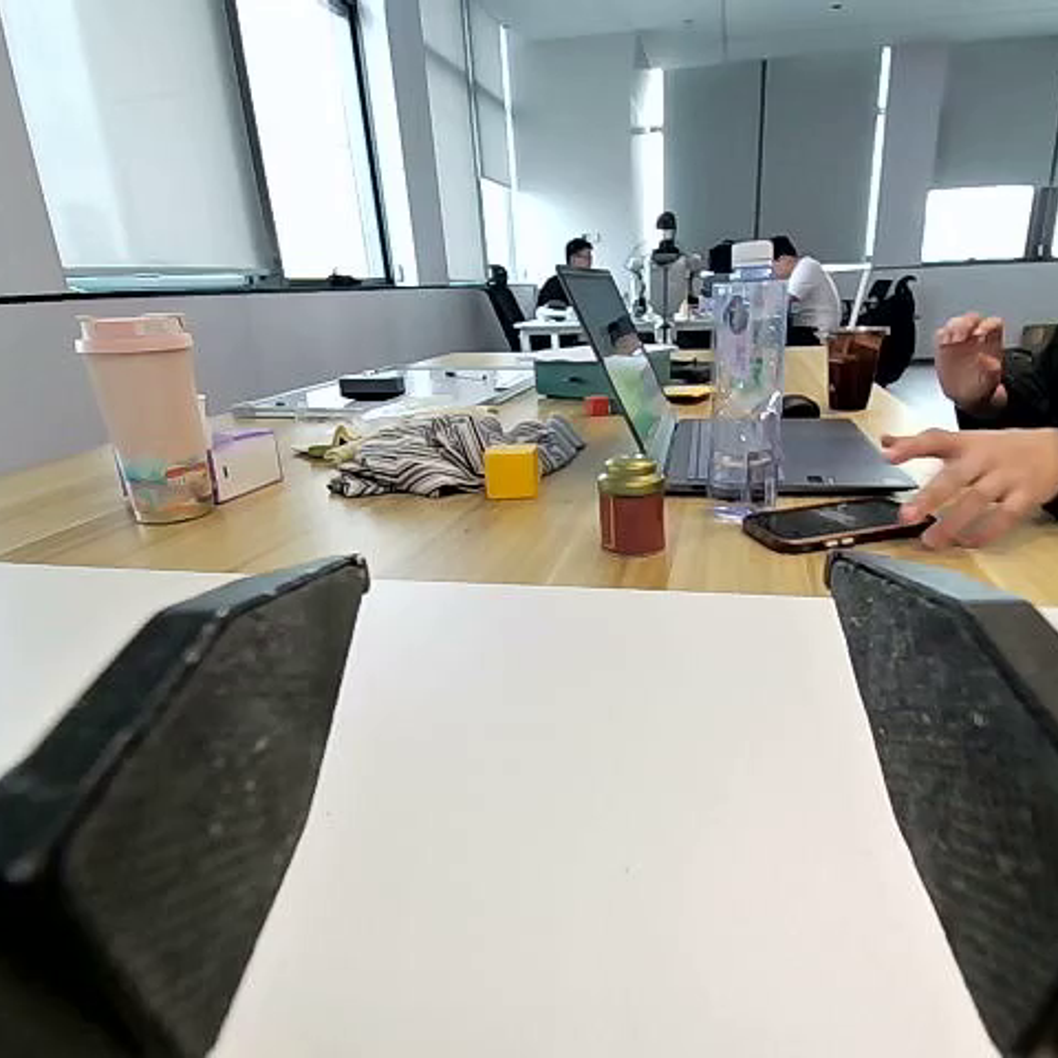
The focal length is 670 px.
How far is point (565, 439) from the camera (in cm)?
82.3
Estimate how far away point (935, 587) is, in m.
0.074
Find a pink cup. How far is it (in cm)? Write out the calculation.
Location: (139, 358)
Endpoints: (131, 318), (158, 523)
Size in the image = sqrt((158 - 131)^2 + (523 - 318)^2) = 207 px
Real size: about 18.2 cm
Distance from the camera = focal length * real size / size in the image = 670 * 18.2 / 207 = 58.9 cm
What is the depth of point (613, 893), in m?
0.216
